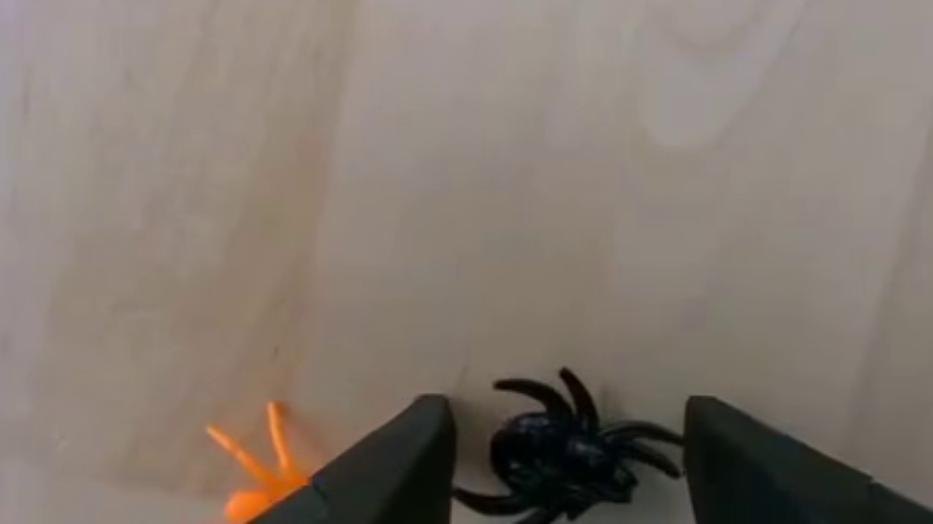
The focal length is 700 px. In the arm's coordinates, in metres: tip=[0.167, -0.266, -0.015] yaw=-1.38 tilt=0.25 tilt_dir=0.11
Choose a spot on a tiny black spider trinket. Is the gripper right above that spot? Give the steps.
Tiny black spider trinket: pixel (561, 463)
Going straight down, the gripper lands at: (580, 432)
Error right in the picture ≈ -0.003 m
Error up in the picture ≈ -0.004 m
Picture right, in the arm's axes = (cos(yaw), sin(yaw)) = (cos(-1.38), sin(-1.38)) = (0.190, -0.982)
Picture up, in the arm's axes = (-sin(yaw), cos(yaw)) = (0.982, 0.190)
Move = error right * picture right + error up * picture up = -0.003 * (0.190, -0.982) + (-0.004) * (0.982, 0.190) = (-0.004, 0.002) m
Goal = tip + move = (0.167, -0.266) + (-0.004, 0.002) = (0.163, -0.264) m
Length of the move = sqrt((-0.004)^2 + 0.002^2) = 0.004 m
Lined up (within 0.02 m)? 0.004 < 0.02, so yes
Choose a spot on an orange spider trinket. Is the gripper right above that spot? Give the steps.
Orange spider trinket: pixel (251, 486)
Going straight down, the gripper lands at: (580, 432)
Error right in the picture ≈ -0.052 m
Error up in the picture ≈ -0.008 m
Picture right, in the arm's axes = (cos(yaw), sin(yaw)) = (cos(-1.38), sin(-1.38)) = (0.190, -0.982)
Picture up, in the arm's axes = (-sin(yaw), cos(yaw)) = (0.982, 0.190)
Move = error right * picture right + error up * picture up = -0.052 * (0.190, -0.982) + (-0.008) * (0.982, 0.190) = (-0.018, 0.050) m
Goal = tip + move = (0.167, -0.266) + (-0.018, 0.050) = (0.149, -0.216) m
Length of the move = sqrt((-0.018)^2 + 0.050^2) = 0.053 m
Lined up (within 0.02 m)? 0.053 >= 0.02, so no
